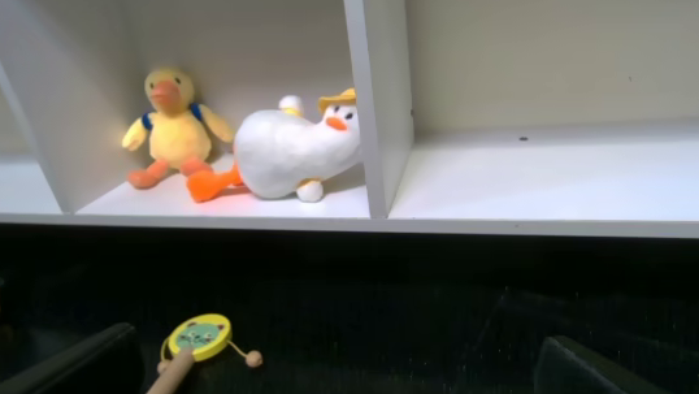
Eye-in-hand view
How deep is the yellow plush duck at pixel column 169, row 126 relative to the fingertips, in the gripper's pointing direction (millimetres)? The yellow plush duck at pixel column 169, row 126: 365 mm.
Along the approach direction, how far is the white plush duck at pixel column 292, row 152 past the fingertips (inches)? 9.9 in or so.
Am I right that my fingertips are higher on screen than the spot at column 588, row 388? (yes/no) Yes.
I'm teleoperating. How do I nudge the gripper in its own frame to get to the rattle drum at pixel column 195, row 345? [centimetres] In the end effector's own frame, reaching the rattle drum at pixel column 195, row 345 takes a move of 12.2 cm to the left, 18.4 cm down and 16.9 cm forward.
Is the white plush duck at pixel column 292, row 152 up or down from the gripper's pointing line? In the gripper's frame, the vertical direction toward the white plush duck at pixel column 292, row 152 is down.
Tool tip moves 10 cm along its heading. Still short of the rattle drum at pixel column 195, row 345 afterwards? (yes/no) yes
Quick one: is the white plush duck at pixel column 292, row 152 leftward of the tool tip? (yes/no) yes
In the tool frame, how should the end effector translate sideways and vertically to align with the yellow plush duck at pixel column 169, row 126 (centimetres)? Shift 19.5 cm to the left and 6.8 cm down.
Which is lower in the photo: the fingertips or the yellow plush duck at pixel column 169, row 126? The fingertips are lower in the photo.
